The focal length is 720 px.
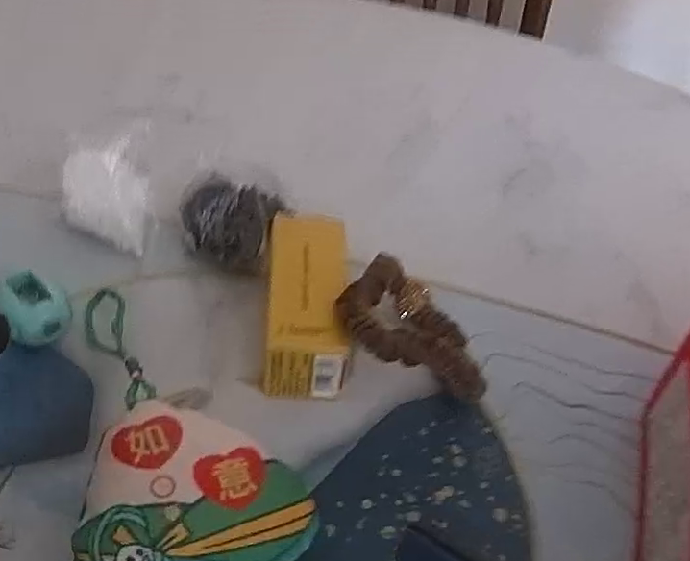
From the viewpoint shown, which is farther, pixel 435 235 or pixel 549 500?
pixel 435 235

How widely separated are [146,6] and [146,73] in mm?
110

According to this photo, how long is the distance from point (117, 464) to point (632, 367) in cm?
23.0

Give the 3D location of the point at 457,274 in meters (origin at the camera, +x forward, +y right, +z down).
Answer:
(0.336, 0.054, -0.004)

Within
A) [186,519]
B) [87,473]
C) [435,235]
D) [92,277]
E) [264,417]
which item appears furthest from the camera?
[435,235]

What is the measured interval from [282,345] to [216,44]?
29.6 cm

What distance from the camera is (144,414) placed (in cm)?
21.7

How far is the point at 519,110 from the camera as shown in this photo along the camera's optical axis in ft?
1.474

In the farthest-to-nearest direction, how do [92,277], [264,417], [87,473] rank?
1. [92,277]
2. [264,417]
3. [87,473]

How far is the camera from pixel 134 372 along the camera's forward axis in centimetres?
27.6

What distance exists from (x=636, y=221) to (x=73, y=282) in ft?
0.993

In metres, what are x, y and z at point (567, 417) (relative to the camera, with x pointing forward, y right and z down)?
(0.286, 0.095, 0.054)

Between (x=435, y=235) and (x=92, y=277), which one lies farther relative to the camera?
(x=435, y=235)

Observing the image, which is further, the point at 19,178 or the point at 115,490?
the point at 19,178

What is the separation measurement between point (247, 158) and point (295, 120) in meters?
0.048

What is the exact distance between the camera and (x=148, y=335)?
29.0 centimetres

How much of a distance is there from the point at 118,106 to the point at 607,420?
32.2cm

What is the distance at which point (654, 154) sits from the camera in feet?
1.438

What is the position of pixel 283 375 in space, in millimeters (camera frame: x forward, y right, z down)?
(267, -23, 35)

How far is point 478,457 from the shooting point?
0.268 m

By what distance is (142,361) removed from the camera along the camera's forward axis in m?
0.281

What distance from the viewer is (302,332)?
259mm

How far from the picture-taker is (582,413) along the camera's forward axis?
289mm
